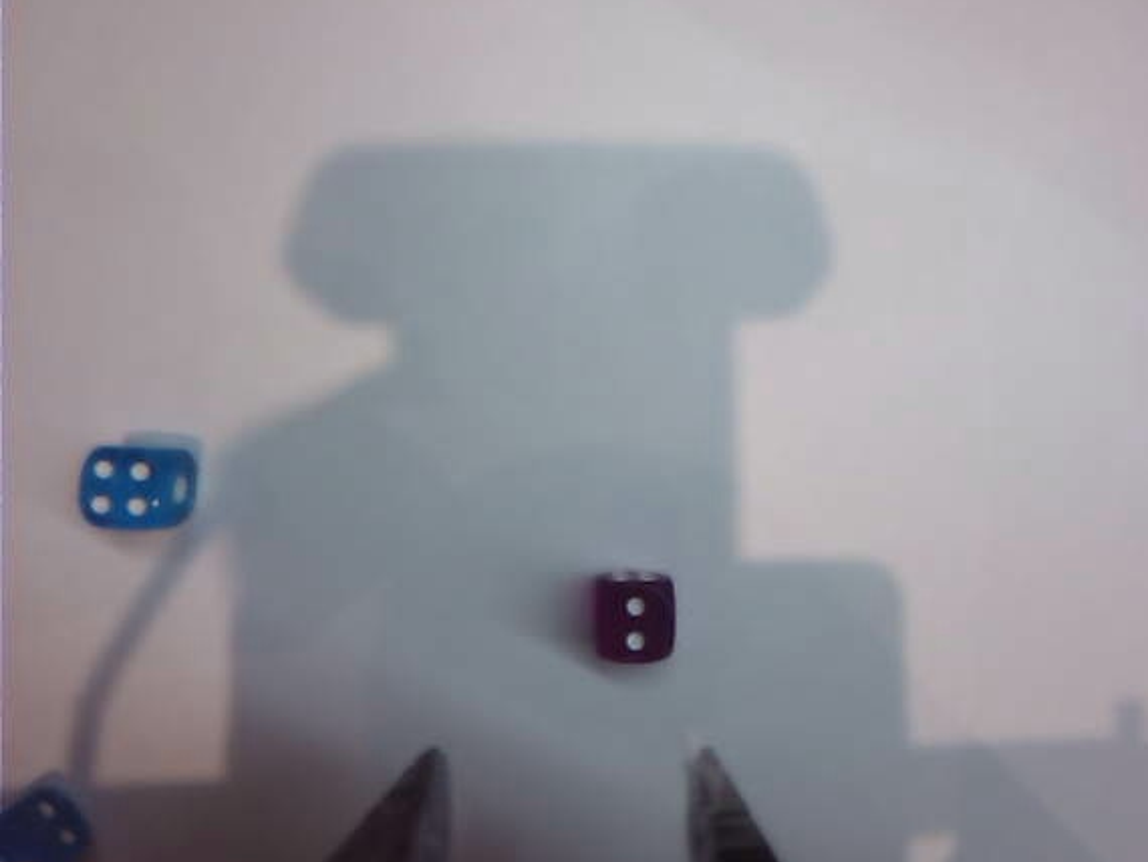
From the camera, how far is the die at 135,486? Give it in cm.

12.7

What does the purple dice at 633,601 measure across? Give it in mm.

11

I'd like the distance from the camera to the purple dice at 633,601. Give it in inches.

5.2

